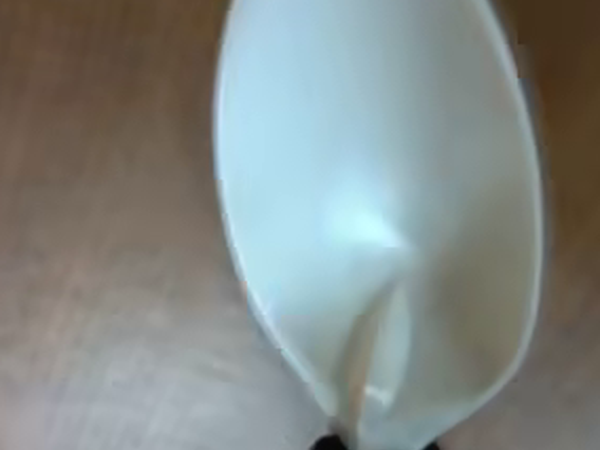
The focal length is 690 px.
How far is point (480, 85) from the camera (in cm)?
7.9
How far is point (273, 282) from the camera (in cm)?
9.1
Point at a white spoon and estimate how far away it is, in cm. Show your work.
Pixel: (379, 182)
Endpoints: (238, 265), (540, 195)
Span in the image = √((540 − 238)² + (265 − 195)²) = 310 px
Real span ≈ 4.0 cm
Distance = focal length × real span / span in the image = 690 × 4.0 / 310 = 8.9 cm
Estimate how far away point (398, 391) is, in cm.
9.3
